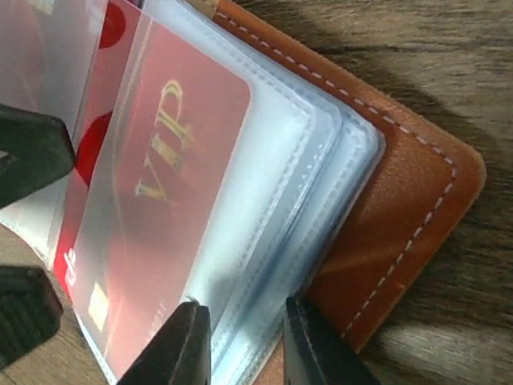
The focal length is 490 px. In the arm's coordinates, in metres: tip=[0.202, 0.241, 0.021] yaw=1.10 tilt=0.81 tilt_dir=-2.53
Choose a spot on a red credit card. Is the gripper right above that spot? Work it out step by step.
Red credit card: at (179, 117)
Spot straight below the gripper: (255, 327)
Offset right in the picture ~ -0.017 m
Offset up in the picture ~ 0.042 m
Picture right, in the arm's axes = (cos(yaw), sin(yaw)) = (cos(1.10), sin(1.10)) = (0.454, 0.891)
Picture up, in the arm's axes = (-sin(yaw), cos(yaw)) = (-0.891, 0.454)
Move = offset right * picture right + offset up * picture up = -0.017 * (0.454, 0.891) + 0.042 * (-0.891, 0.454) = (-0.045, 0.004) m
Goal = tip + move = (0.202, 0.241) + (-0.045, 0.004) = (0.157, 0.245) m
Length of the move = sqrt((-0.045)**2 + 0.004**2) = 0.045 m
Lined up (within 0.02 m)? 0.045 >= 0.02, so no
